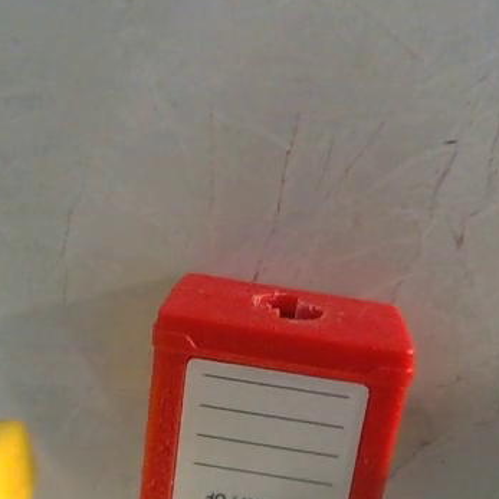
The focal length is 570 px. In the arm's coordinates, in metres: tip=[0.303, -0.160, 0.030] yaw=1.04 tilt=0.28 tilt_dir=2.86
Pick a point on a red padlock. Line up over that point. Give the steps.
Red padlock: pixel (275, 446)
Spot straight below the gripper: (282, 452)
Error right in the picture ≈ -0.001 m
Error up in the picture ≈ 0.005 m
Picture right, in the arm's axes = (cos(yaw), sin(yaw)) = (cos(1.04), sin(1.04)) = (0.506, 0.862)
Picture up, in the arm's axes = (-sin(yaw), cos(yaw)) = (-0.862, 0.506)
Move = error right × picture right + error up × picture up = -0.001 × (0.506, 0.862) + 0.005 × (-0.862, 0.506) = (-0.005, 0.002) m
New position = tip + move = (0.303, -0.160) + (-0.005, 0.002) = (0.298, -0.158) m
Distance to move = √((-0.005)² + 0.002²) = 0.005 m
Lined up already (within 0.02 m)? 0.005 < 0.02, so yes
